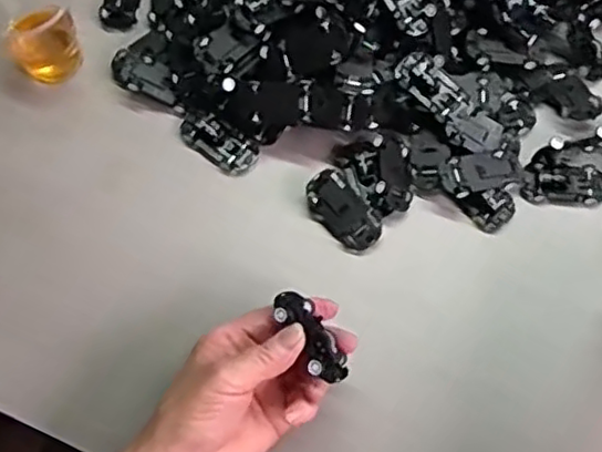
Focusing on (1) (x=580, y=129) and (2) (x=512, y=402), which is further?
(1) (x=580, y=129)

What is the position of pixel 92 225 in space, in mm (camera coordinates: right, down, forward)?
(-153, 0, 528)

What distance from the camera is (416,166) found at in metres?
0.528

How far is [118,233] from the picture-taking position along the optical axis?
52.7cm

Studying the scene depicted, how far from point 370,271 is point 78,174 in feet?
0.758

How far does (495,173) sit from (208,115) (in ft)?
0.730

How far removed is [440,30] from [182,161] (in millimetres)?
220

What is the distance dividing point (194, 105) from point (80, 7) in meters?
0.134

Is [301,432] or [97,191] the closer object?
[301,432]

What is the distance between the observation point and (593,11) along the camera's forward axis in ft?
1.872

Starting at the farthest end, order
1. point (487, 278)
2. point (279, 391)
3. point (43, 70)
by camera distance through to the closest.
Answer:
point (43, 70)
point (487, 278)
point (279, 391)

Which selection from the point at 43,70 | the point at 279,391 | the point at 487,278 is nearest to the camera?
the point at 279,391

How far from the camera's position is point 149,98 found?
0.560 meters

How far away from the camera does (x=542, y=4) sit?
0.554 m

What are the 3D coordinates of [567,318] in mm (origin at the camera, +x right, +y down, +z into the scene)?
(189, 66, 487)

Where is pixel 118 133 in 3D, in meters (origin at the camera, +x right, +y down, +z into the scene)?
(-0.139, -0.071, 0.552)

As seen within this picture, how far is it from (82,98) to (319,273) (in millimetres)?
239

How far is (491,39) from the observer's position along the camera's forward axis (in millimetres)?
545

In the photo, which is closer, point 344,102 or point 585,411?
point 585,411

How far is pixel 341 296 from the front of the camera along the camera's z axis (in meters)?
0.498

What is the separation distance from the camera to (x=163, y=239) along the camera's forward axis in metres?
0.527

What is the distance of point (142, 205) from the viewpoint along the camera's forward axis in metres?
0.532

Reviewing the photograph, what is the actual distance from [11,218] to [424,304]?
1.025 ft
